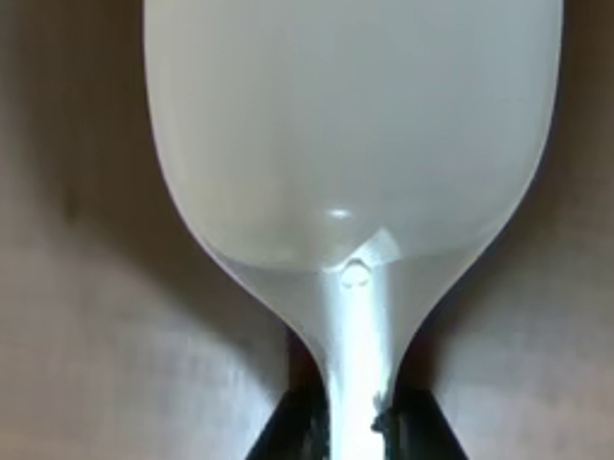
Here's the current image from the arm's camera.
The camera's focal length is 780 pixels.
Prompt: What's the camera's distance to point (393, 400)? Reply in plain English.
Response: The estimated depth of point (393, 400) from the camera is 0.092 m.

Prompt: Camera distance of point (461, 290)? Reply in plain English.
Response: The image puts point (461, 290) at a depth of 0.087 m.

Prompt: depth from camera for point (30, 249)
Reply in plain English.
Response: From the look of it, point (30, 249) is 0.086 m from the camera.

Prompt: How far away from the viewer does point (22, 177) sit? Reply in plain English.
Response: The z-distance from the camera to point (22, 177) is 0.080 m.

